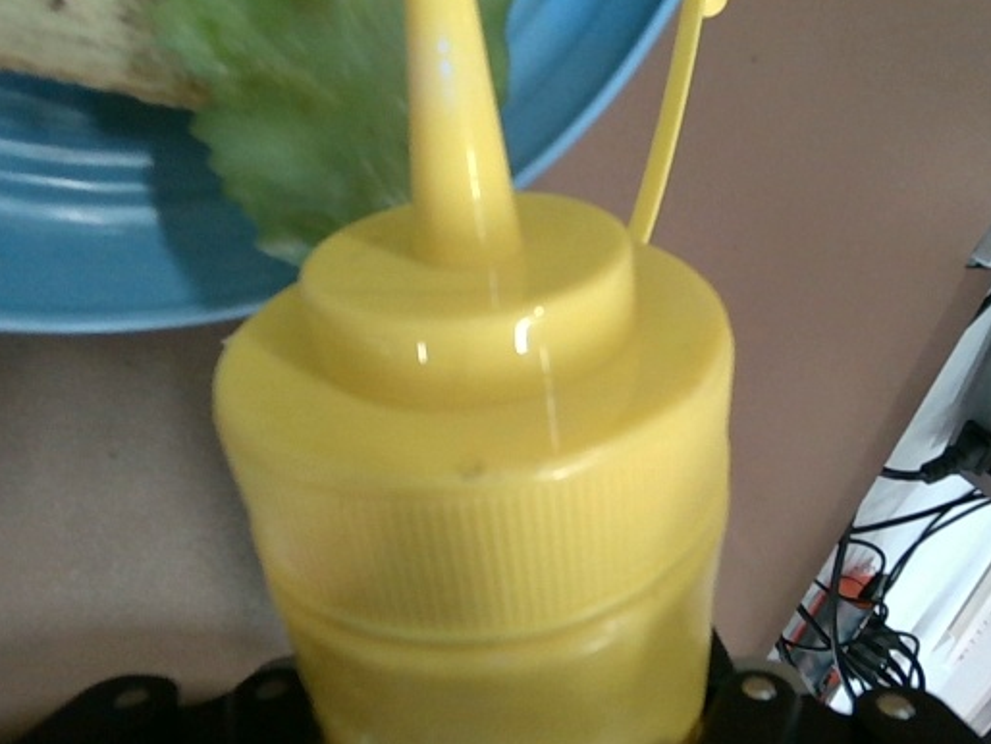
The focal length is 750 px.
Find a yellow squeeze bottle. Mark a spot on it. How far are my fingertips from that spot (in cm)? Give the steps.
Where the fingertips would meet: pixel (553, 617), depth ≈ 16.4 cm
Yellow squeeze bottle: pixel (471, 421), depth ≈ 6.8 cm
Forward = object depth - fingertip depth = 6.8 - 16.4 = -9.6 cm
Right of the fingertips ≈ -0.1 cm
Down from the fingertips ≈ -5.3 cm
Total distance = sqrt(forward^2 + right^2 + down^2) = sqrt((-9.6)^2 + (-0.1)^2 + (-5.3)^2) = 11.0 cm
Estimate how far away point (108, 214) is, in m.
0.126
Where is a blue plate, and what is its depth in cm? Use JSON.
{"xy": [110, 232], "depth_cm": 12.6}
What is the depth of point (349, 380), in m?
0.072
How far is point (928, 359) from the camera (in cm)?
41.4
